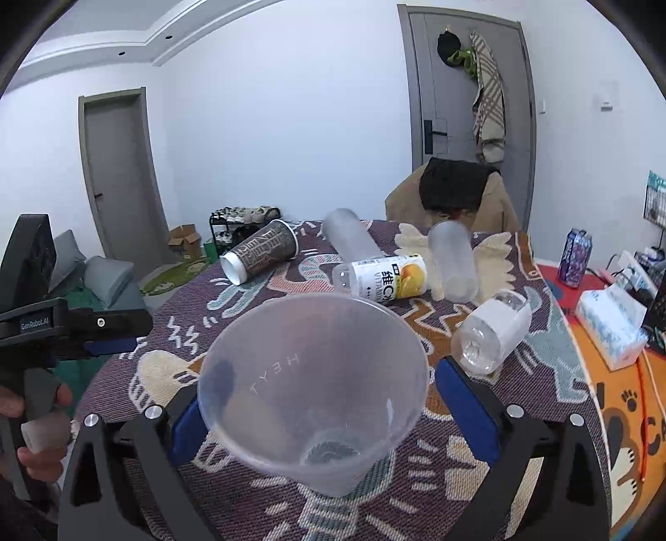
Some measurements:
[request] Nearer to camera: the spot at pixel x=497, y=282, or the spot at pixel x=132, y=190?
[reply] spot at pixel x=497, y=282
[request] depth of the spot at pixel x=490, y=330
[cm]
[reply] 21.8
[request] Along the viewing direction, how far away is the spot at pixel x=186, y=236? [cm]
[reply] 239.5
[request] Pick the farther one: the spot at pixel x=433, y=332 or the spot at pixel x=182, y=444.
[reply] spot at pixel x=433, y=332
